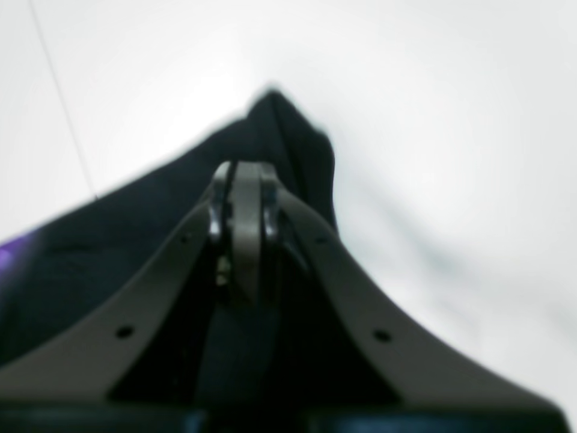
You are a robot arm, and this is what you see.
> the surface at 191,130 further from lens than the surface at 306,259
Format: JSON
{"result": true}
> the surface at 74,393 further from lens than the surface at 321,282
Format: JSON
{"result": false}
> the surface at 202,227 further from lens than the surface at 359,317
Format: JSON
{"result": true}
